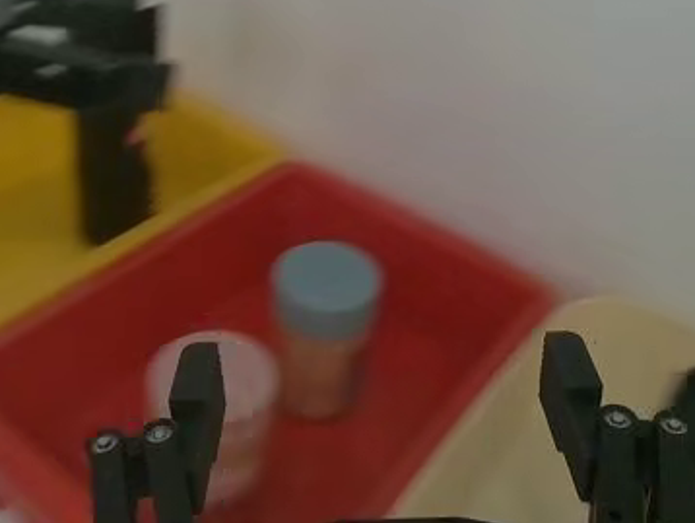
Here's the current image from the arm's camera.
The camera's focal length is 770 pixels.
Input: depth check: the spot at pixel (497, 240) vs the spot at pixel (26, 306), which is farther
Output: the spot at pixel (497, 240)
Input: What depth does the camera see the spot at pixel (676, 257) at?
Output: 34.3 cm
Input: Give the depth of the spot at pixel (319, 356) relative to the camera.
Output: 35.2 cm
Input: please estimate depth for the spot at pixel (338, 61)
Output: 41.0 cm
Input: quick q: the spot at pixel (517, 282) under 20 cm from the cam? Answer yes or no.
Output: no
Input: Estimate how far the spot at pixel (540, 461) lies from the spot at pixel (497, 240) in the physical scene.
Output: 11.1 cm
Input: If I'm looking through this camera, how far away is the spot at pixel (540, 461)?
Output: 37.7 cm
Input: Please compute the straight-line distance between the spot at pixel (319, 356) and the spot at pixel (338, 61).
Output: 16.3 cm
